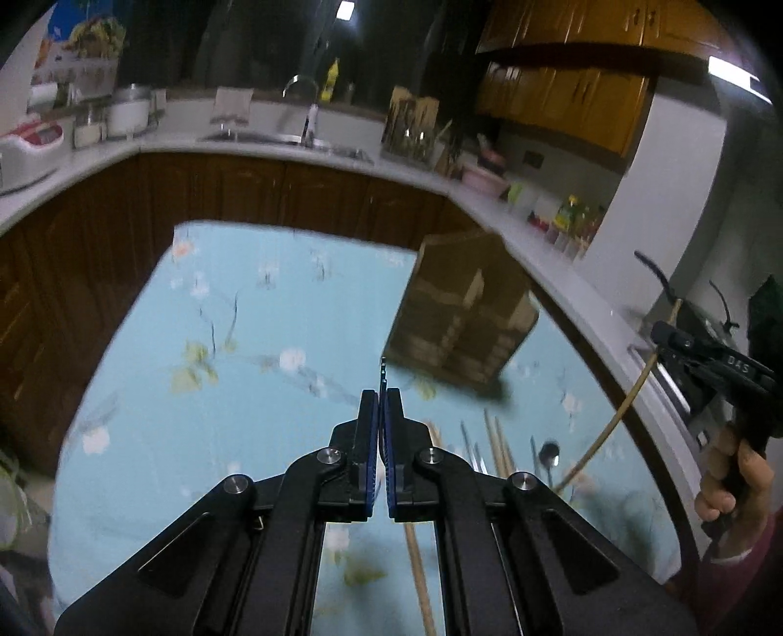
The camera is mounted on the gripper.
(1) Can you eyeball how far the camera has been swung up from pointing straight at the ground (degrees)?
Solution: 55
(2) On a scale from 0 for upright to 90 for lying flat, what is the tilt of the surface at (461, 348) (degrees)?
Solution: 0
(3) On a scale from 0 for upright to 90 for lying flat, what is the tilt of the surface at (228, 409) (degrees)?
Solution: 90
